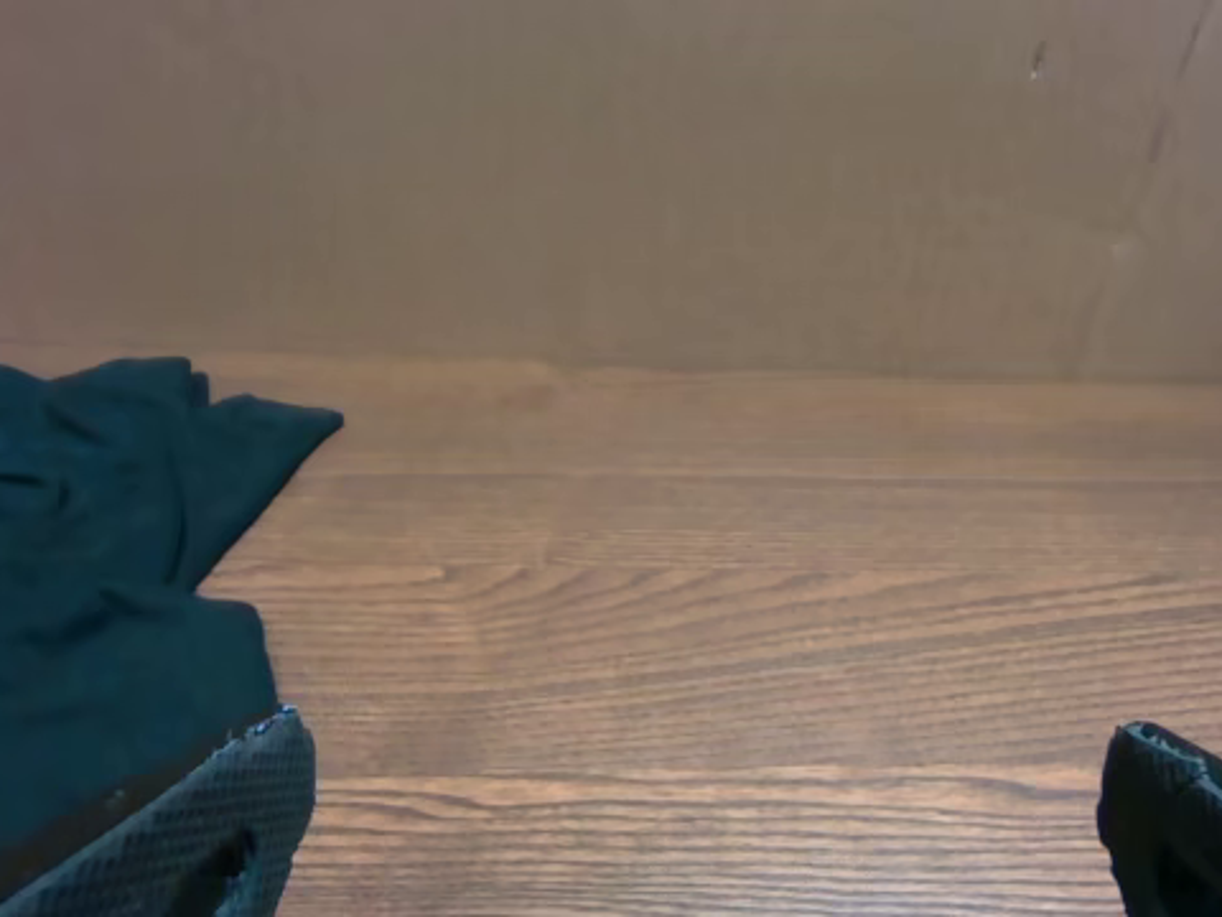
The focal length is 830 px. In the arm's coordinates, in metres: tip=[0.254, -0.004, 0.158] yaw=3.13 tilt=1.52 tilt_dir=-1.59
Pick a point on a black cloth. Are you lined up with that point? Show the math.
Black cloth: at (85, 482)
Spot straight below the gripper: below the picture
Offset right in the picture ≈ -0.297 m
Offset up in the picture ≈ 0.283 m
Picture right, in the arm's axes = (cos(yaw), sin(yaw)) = (cos(3.13), sin(3.13)) = (-1.000, 0.012)
Picture up, in the arm's axes = (-sin(yaw), cos(yaw)) = (-0.012, -1.000)
Move = offset right * picture right + offset up * picture up = -0.297 * (-1.000, 0.012) + 0.283 * (-0.012, -1.000) = (0.294, -0.287) m
Goal = tip + move = (0.254, -0.004) + (0.294, -0.287) = (0.548, -0.291) m
Length of the move = sqrt(0.294^2 + (-0.287)^2) = 0.411 m
Lined up (within 0.02 m)? 0.411 >= 0.02, so no
